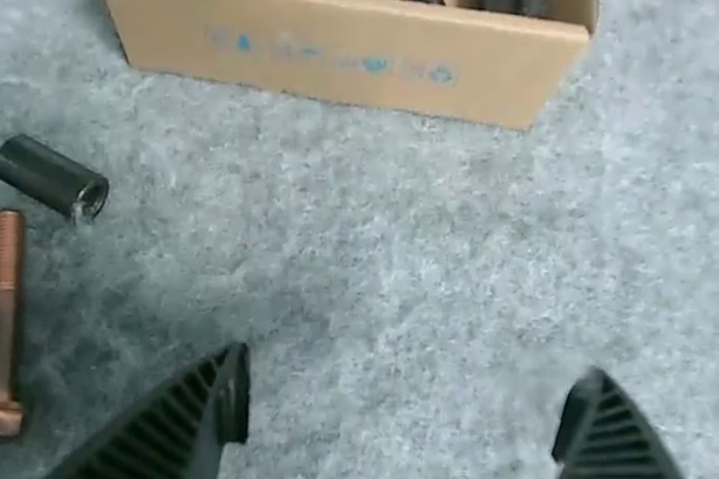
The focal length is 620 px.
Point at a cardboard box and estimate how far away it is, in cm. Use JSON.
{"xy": [349, 45], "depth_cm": 20.3}
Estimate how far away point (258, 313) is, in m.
0.20
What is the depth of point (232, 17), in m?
0.20
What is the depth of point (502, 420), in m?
0.19
